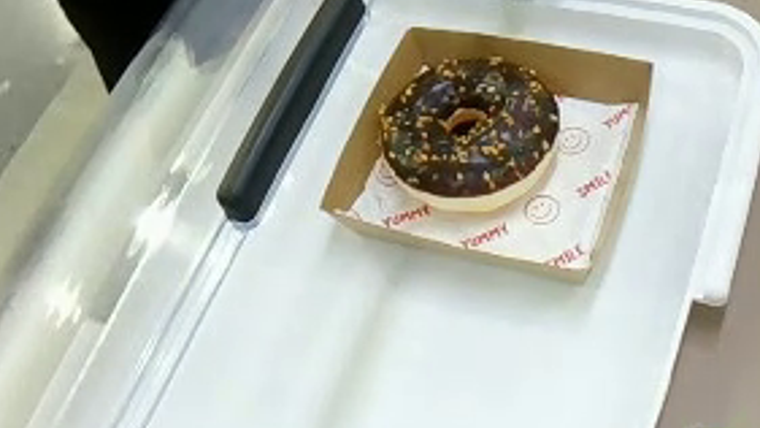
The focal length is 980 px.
How wide does the chocolate donut at (471, 128) measure in inches? -> For the chocolate donut at (471, 128), the width is 3.5 inches.
depth from camera for the chocolate donut at (471, 128)
[inches] -> The camera sees the chocolate donut at (471, 128) at a depth of 19.5 inches.
